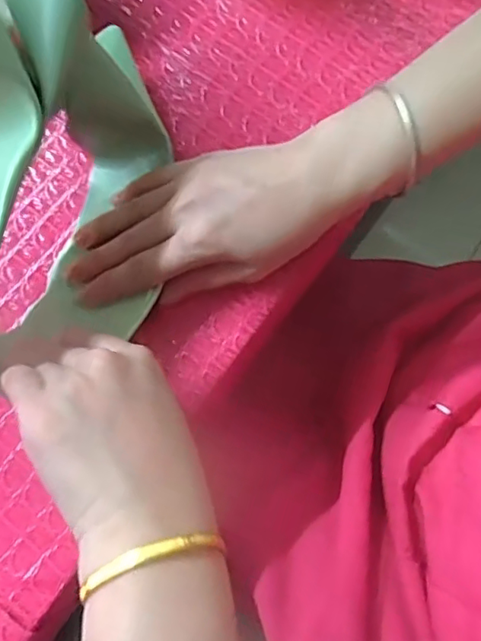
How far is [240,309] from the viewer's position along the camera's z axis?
0.318 meters

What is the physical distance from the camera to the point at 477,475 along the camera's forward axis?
1.197ft

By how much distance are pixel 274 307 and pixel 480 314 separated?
0.213 meters

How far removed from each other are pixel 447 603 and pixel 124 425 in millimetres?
249

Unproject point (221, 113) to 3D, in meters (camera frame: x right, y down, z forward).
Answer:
(-0.012, -0.127, 0.343)

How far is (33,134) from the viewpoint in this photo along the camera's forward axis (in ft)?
0.744

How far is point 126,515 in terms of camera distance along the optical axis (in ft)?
0.663

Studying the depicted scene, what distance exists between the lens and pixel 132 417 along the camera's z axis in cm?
22.3

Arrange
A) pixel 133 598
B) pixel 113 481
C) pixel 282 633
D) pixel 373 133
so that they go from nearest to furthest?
pixel 133 598
pixel 113 481
pixel 373 133
pixel 282 633

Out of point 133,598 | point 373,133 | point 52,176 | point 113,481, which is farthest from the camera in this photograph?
point 52,176

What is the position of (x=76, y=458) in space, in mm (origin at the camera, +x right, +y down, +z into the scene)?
(-61, 51, 210)

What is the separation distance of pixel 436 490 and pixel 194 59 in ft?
1.045

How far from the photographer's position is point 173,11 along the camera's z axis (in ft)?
1.172

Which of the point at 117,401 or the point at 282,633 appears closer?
the point at 117,401

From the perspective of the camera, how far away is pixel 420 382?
0.429 meters

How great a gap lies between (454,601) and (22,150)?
34.2cm

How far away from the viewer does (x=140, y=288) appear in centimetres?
30.0

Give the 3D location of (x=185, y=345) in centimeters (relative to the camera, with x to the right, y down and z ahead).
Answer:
(-3.1, 1.4, 31.4)

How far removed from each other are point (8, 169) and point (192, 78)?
0.158 metres

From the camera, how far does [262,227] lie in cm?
28.1

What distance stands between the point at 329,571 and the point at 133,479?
22.4 centimetres

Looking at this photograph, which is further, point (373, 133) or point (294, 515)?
point (294, 515)

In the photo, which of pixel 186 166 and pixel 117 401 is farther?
pixel 186 166
